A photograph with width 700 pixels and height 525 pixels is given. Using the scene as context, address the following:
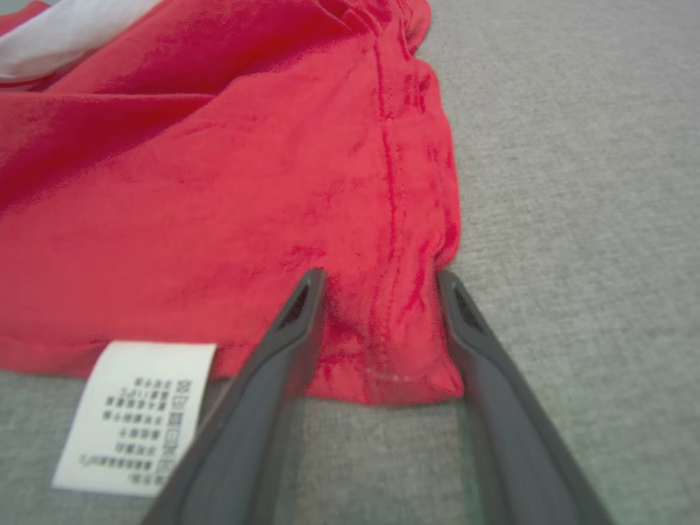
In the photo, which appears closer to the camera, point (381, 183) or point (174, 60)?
point (381, 183)

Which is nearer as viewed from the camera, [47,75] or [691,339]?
[691,339]

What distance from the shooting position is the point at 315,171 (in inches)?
5.11

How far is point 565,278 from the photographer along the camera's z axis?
9.5 centimetres

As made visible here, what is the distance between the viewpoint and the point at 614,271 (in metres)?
0.09

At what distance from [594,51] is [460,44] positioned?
6.4cm

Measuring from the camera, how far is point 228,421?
0.222 ft

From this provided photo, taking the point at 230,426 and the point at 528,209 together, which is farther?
the point at 528,209

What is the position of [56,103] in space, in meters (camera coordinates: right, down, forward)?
(-0.100, -0.054, 0.129)

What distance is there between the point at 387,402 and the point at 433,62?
0.508 feet

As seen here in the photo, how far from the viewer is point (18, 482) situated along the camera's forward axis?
0.09 metres

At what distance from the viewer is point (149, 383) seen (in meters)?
0.09

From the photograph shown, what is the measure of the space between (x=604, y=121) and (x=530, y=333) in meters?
0.10

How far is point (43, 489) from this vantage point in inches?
3.42

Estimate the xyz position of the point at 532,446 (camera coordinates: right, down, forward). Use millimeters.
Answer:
(31, 32, 60)

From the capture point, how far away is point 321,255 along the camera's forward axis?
109mm

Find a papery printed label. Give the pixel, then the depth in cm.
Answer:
(133,413), 8.2 cm

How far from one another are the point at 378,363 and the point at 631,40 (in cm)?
20.3
